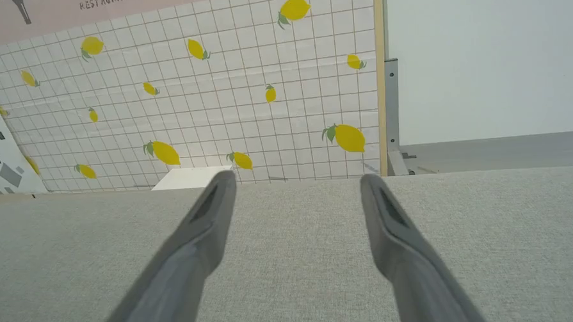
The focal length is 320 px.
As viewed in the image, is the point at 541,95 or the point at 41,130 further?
the point at 41,130

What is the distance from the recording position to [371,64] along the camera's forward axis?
78.2 cm

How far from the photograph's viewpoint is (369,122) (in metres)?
0.852

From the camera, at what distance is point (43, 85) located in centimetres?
98.3

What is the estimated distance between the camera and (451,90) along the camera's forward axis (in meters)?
0.944

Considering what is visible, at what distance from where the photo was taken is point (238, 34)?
0.808 metres

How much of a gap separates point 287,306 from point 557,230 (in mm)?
237

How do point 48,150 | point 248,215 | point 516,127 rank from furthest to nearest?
point 48,150
point 516,127
point 248,215

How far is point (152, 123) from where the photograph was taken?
0.984m

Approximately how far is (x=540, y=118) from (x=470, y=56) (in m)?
0.297

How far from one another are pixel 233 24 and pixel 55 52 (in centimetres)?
57.3

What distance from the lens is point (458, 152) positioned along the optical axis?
3.393 feet

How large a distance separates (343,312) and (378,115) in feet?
2.251

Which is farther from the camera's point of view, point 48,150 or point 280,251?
point 48,150

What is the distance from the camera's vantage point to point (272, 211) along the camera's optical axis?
36.1cm

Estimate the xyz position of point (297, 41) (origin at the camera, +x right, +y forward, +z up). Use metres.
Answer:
(0.028, 0.789, 0.304)

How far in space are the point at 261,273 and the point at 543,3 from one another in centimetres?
102.0

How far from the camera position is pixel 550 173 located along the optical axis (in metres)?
0.356

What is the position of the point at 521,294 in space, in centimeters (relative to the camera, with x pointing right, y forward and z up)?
(16.2, 21.5, -9.3)

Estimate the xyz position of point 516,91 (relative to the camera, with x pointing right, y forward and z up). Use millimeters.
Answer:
(681, 913, 206)

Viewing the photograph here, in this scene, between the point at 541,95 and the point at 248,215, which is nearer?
the point at 248,215

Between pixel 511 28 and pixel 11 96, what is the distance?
5.126 feet

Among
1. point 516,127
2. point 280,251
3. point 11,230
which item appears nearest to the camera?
point 280,251
